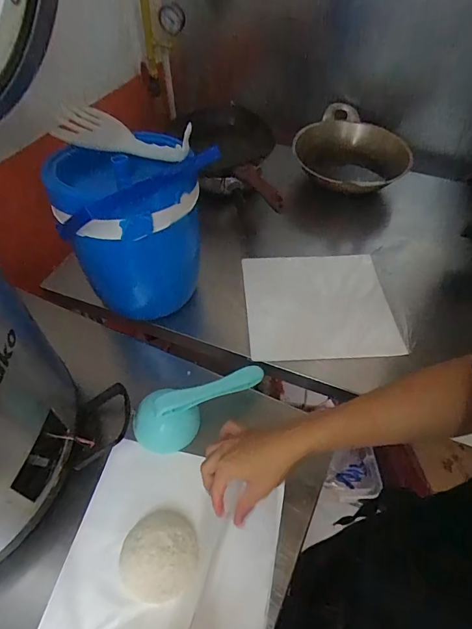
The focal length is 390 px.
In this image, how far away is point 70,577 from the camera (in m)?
0.47

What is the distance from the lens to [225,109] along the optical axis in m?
1.25

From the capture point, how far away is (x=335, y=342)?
0.69 m

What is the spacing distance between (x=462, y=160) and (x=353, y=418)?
1010 mm

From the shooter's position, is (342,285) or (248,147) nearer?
(342,285)

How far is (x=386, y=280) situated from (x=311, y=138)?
468 millimetres

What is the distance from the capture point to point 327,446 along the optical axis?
422mm

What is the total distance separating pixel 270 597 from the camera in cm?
46.7

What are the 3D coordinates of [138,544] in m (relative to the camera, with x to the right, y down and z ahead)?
(-0.115, 0.272, 0.465)

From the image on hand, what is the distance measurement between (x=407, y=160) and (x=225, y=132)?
0.62 meters

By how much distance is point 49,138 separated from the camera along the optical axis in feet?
2.17

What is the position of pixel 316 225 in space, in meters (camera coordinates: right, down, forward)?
(0.221, -0.244, 1.084)

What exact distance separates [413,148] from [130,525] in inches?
45.73

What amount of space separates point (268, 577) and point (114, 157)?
0.62 m

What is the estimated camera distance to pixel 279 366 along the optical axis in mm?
677

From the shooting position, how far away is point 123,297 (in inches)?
27.38

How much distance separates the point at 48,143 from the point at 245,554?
693 millimetres

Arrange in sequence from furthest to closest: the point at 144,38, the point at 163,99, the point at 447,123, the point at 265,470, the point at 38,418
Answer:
the point at 163,99 > the point at 144,38 > the point at 447,123 > the point at 38,418 > the point at 265,470

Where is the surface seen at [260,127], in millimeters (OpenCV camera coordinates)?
(79, -610, 1285)

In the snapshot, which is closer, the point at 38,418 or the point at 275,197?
the point at 38,418

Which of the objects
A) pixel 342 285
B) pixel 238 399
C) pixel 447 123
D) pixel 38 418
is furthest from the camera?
pixel 447 123

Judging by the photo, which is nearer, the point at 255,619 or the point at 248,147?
the point at 255,619

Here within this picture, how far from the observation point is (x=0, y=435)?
0.46 m
